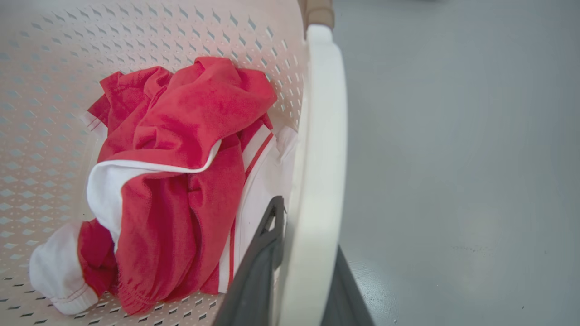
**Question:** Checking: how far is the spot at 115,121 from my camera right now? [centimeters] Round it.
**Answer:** 22 centimeters

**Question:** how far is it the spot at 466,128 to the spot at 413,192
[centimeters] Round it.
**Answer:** 8 centimeters

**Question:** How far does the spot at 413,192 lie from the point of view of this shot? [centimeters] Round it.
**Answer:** 21 centimeters

